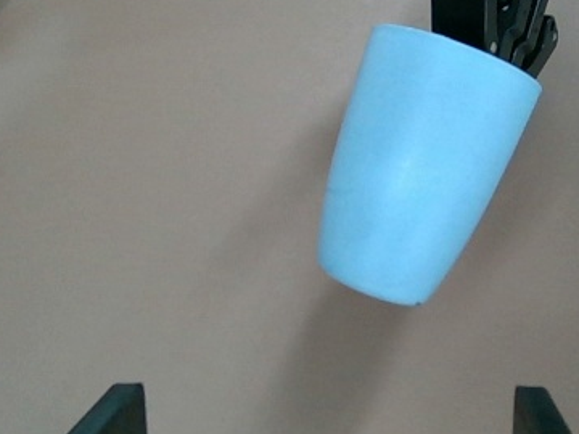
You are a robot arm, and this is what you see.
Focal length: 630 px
### Is the camera more than 30 cm away from the surface at (160, 222)? (yes/no)
yes

### Is the camera more than 140 cm away from the surface at (95, 227)? (yes/no)
no

### What distance is the surface at (52, 224) from the camera at in centimeters?
57.7 cm

### camera to the surface at (193, 111) distance pls
In centimeters, please.
59.1 cm

### How far is the surface at (95, 227) to the surface at (52, 224) in centimeters?
3.7 cm

### Measure the surface at (34, 420) to the surface at (160, 222), straight line. In centimeters, please.
19.0 cm

### Work out how far the surface at (198, 351) is from the camera's viewpoint. In centimeters, please.
55.7 cm

### What's the distance to the surface at (98, 288) from the camera position in centimeters?
56.7 cm

